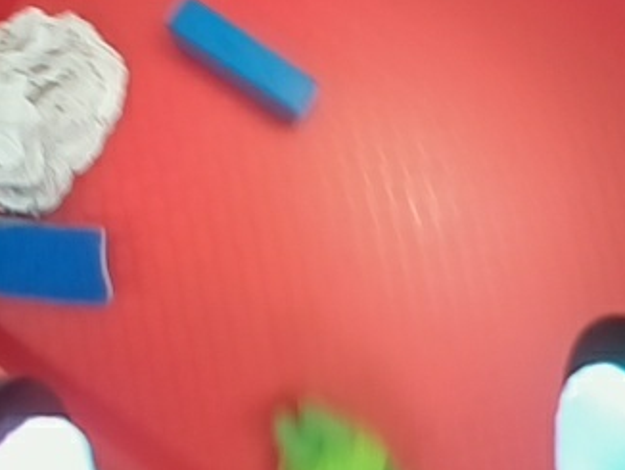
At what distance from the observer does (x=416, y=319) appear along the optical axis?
258 millimetres

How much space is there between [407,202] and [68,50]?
5.79 inches

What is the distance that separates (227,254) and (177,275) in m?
0.021

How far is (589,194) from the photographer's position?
0.855ft

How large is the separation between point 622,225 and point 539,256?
39 mm

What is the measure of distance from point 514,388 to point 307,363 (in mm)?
85

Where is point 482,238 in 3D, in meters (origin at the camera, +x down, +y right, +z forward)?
(0.002, 0.069, 0.259)

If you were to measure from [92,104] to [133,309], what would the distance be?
0.266 ft

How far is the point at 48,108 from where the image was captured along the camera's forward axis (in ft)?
0.761

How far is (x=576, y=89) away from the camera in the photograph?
260 millimetres

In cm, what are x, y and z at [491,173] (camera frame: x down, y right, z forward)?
(-2.5, 7.4, 25.9)

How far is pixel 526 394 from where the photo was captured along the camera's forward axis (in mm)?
260

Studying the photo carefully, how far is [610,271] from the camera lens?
10.28 inches

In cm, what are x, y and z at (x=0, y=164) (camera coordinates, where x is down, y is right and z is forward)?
(-2.3, -10.2, 20.5)

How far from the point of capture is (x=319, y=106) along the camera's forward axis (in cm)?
25.6

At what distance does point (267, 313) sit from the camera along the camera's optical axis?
256 mm

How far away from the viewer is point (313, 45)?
0.256 metres

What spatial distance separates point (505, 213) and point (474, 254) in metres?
0.021
